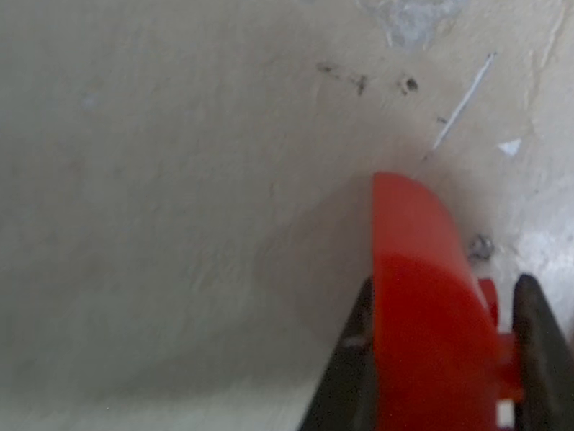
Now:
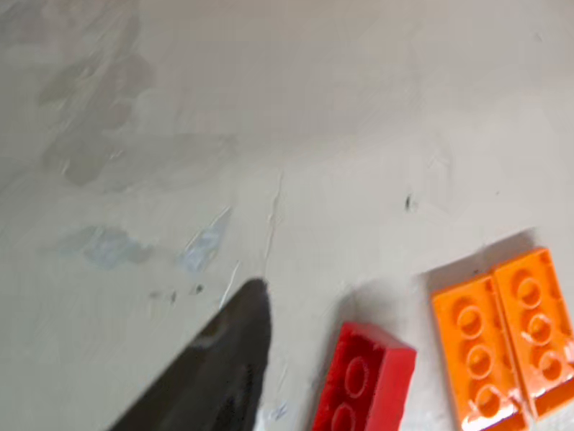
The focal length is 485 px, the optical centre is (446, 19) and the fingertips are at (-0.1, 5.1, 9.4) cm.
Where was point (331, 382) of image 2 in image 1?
out of view
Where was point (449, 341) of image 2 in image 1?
out of view
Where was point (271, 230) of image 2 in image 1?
[563, 17]
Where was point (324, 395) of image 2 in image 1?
out of view
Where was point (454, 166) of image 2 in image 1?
out of view
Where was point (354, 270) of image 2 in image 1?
out of view
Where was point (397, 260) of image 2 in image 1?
out of view
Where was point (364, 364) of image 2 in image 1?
out of view
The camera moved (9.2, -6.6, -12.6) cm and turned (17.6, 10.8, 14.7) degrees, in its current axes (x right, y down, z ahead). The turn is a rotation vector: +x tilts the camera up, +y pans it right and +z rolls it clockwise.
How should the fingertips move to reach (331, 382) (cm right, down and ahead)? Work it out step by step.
In image 1: out of view, so can't triangulate
Depth: about 21.3 cm
Right of the camera: about -5.0 cm
Down from the camera: about 14.9 cm
From the fingertips = (right, down, depth) - fingertips = (-5.0, 14.9, 21.3) - (-0.1, 5.1, 9.4) = (-4.9, 9.8, 11.9) cm
Between the fingers? no
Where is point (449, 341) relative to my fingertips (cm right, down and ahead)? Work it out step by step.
In image 1: out of view, so can't triangulate
Depth: about 23.0 cm
Right of the camera: about 0.2 cm
Down from the camera: about 14.3 cm
From the fingertips = (right, down, depth) - fingertips = (0.2, 14.3, 23.0) - (-0.1, 5.1, 9.4) = (0.3, 9.2, 13.6) cm
Between the fingers? no
